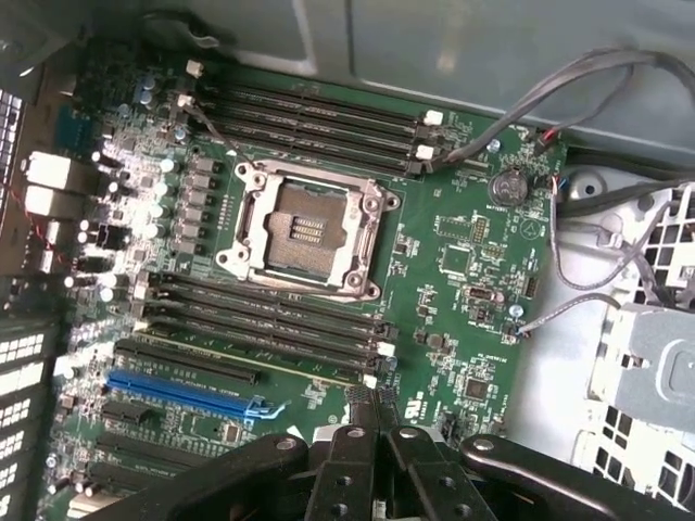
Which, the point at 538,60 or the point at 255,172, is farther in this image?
the point at 255,172

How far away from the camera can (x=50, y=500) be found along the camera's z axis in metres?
0.275

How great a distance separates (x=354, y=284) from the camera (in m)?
0.257

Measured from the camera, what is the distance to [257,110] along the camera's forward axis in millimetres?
262

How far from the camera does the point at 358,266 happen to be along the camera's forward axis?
259 mm

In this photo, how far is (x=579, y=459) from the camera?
0.272 m

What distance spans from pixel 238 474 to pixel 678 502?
0.229 meters

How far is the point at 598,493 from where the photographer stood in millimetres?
81

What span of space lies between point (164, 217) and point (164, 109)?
6.9 cm

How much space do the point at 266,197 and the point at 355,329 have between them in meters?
0.097

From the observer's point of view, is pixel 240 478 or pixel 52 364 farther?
pixel 52 364

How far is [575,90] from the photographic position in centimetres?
20.7

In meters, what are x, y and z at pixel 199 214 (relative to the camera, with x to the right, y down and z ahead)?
(-0.090, -0.031, 0.261)

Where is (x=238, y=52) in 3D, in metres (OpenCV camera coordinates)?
(-0.066, -0.131, 0.261)

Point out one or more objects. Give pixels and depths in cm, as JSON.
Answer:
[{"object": "motherboard", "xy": [436, 272], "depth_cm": 26.1}]

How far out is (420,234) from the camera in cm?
26.1

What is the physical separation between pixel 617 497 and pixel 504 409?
0.192 meters
